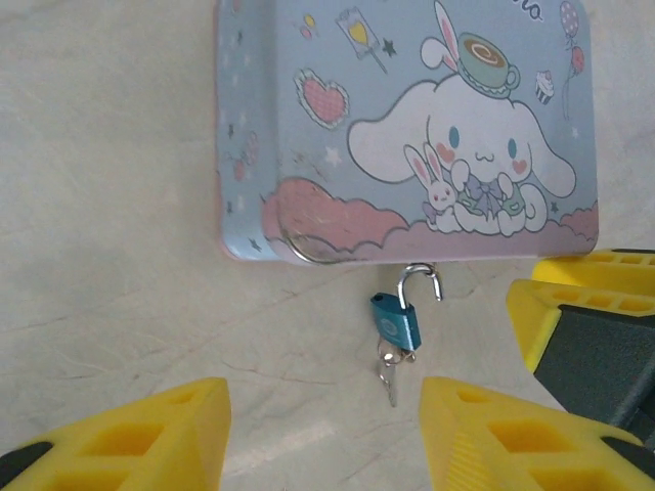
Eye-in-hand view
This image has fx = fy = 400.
What is the distance between the camera and the spot at (x=436, y=409)? No need to be exact.
8 centimeters.
how far is the spot at (x=436, y=409) from the spot at (x=415, y=147) in real life
No need to be exact.
9 centimeters.
what depth is the spot at (x=570, y=62) at
No need to be exact.
19 centimeters.
Which object, the spot at (x=321, y=460) or the spot at (x=415, y=147), has more distance to the camera?
The spot at (x=321, y=460).
Seen from the camera, which is farther off, the spot at (x=299, y=149) or the spot at (x=278, y=284)?
The spot at (x=278, y=284).
Checking: how far is the spot at (x=570, y=62) from the spot at (x=278, y=284)? No need to be exact.
18 centimeters.
At what distance from the camera does the spot at (x=515, y=344) appear? No need to be exact.
28 centimeters.
